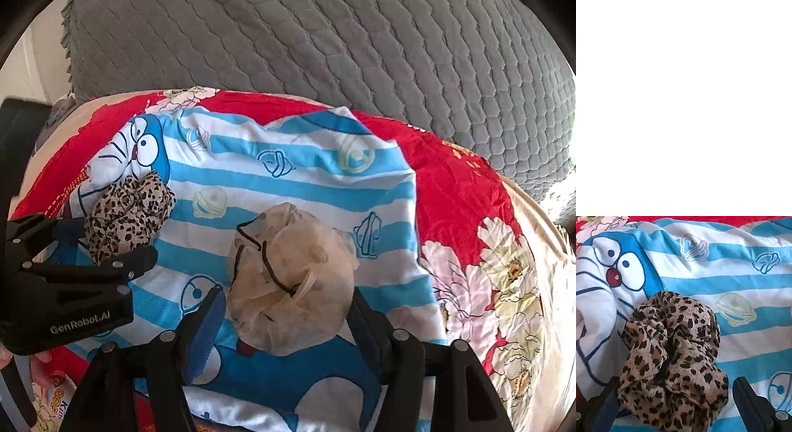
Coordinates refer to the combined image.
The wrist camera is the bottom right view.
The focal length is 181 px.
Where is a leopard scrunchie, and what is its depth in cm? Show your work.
Location: (674, 362)
Endpoints: (625, 362), (720, 369)
Span in the image = sqrt((720 - 625)^2 + (369 - 362)^2) = 95 px
True span ≈ 6.3 cm
Distance from the camera = focal length * true span / span in the image = 181 * 6.3 / 95 = 12.0 cm
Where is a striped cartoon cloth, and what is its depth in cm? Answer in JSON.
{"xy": [756, 278], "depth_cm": 18.0}
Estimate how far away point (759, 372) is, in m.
0.137
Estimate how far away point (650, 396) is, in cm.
10.3
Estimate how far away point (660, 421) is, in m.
0.104
